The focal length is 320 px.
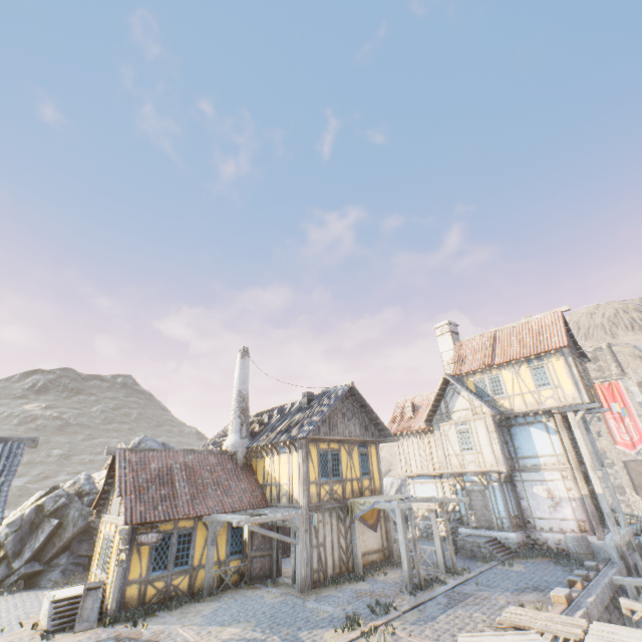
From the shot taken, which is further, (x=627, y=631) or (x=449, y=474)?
(x=449, y=474)

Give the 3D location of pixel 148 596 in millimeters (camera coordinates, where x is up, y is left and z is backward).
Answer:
(-10428, 6515, -12156)

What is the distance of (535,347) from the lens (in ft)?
61.9

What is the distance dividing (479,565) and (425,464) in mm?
7863

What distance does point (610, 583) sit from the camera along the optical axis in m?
12.4

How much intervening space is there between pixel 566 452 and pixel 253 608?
16.8 meters

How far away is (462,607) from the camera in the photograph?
10812mm

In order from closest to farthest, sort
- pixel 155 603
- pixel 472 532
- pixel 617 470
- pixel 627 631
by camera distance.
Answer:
1. pixel 627 631
2. pixel 155 603
3. pixel 472 532
4. pixel 617 470

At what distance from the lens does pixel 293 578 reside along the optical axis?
13.8 metres

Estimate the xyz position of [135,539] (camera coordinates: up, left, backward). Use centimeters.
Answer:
(-849, 720, -1249)

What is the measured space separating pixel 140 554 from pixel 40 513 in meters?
10.5

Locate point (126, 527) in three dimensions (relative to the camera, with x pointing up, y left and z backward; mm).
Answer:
(-7470, 7034, -11633)

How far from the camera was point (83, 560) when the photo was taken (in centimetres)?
1733

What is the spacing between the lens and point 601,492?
15570mm

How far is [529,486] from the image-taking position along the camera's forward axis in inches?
704

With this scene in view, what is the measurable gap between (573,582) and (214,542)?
13974mm

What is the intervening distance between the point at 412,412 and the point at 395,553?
10878 mm

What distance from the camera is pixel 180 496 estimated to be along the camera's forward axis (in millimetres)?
14141

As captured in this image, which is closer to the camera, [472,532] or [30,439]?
[30,439]

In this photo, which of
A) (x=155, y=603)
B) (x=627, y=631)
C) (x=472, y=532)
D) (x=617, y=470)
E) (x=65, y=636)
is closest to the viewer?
(x=627, y=631)

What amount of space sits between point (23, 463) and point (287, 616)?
221ft

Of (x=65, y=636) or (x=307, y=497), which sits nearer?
(x=65, y=636)

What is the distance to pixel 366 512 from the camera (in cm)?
1502
